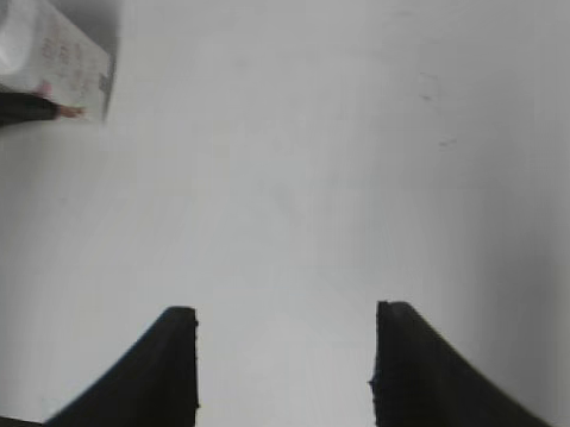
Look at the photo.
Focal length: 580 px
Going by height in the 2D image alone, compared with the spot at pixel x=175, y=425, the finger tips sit higher.
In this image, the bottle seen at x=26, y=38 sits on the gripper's left.
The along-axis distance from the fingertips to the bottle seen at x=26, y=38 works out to 10 inches.
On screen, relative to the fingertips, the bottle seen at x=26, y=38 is higher.
